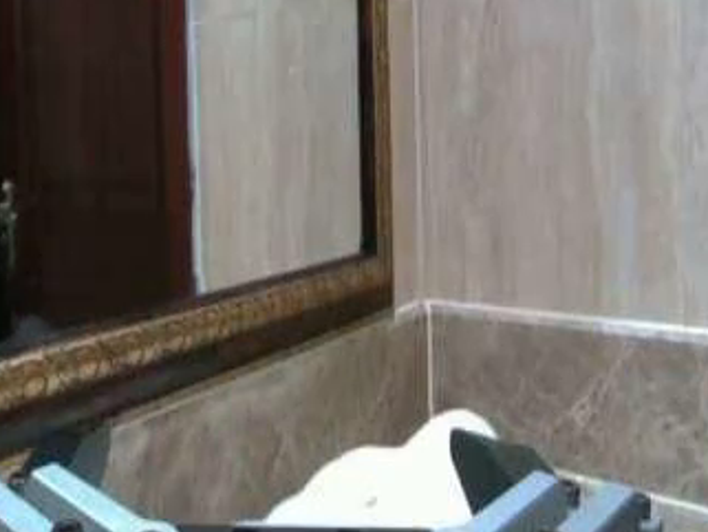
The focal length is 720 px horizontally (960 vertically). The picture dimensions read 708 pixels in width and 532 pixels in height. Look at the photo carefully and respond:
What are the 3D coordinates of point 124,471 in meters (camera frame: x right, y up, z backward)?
(-0.157, -0.105, -0.475)

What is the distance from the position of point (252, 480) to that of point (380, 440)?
19.3 cm

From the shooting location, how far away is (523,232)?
30.84 inches

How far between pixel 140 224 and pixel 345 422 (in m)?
0.658

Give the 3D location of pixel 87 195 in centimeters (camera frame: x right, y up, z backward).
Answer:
(-50.7, 9.9, -129.3)

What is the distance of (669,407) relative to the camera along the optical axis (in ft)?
2.327

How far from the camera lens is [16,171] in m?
1.411

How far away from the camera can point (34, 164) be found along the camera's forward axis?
138.1 centimetres

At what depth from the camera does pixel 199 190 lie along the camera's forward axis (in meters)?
1.015

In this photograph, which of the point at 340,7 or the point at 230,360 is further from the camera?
the point at 340,7

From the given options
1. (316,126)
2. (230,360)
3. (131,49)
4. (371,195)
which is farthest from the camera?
(131,49)

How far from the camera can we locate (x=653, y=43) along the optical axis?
0.712m

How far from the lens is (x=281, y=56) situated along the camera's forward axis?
0.940 m

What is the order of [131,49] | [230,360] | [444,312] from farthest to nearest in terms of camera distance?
1. [131,49]
2. [444,312]
3. [230,360]

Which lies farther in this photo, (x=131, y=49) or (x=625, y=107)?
(x=131, y=49)

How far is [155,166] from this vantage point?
1.104 meters

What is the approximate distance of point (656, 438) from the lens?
2.349 ft

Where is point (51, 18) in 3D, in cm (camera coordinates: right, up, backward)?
(-59.5, 36.4, -131.8)

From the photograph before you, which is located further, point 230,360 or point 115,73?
point 115,73

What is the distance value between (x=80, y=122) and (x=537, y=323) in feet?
2.991

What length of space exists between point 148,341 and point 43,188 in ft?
3.365

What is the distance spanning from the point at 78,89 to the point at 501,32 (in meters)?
0.850

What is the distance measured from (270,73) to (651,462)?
1.824ft
